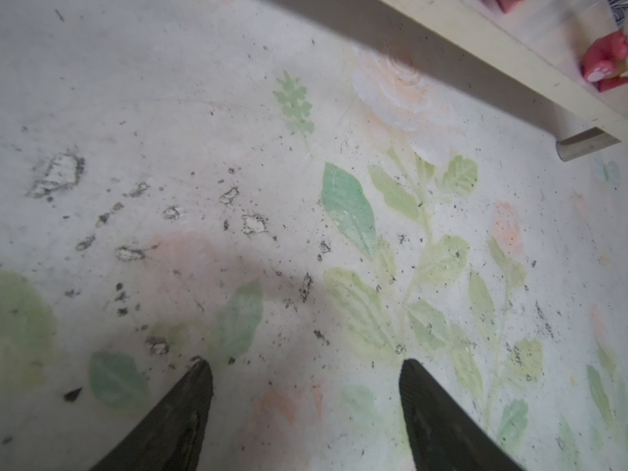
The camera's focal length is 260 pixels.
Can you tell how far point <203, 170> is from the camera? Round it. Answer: Approximately 11 cm.
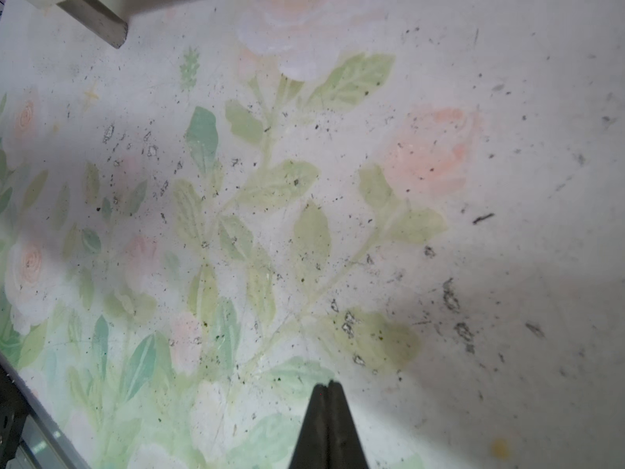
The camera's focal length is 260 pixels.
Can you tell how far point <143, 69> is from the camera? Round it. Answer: Approximately 25 cm.
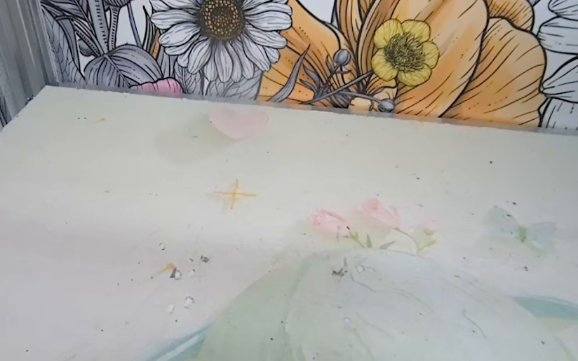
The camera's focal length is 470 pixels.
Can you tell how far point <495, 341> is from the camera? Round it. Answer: Approximately 25 cm.
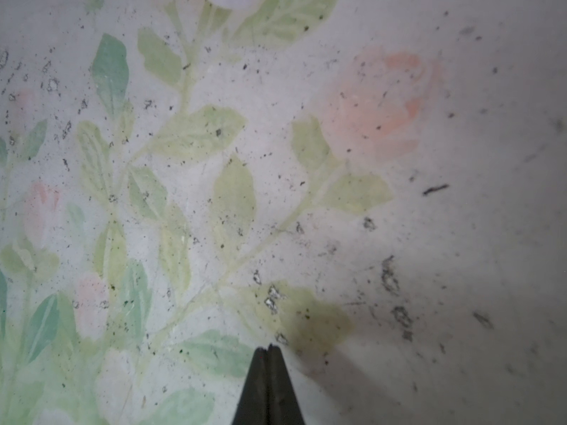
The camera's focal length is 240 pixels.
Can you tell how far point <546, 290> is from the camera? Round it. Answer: Approximately 9 cm.
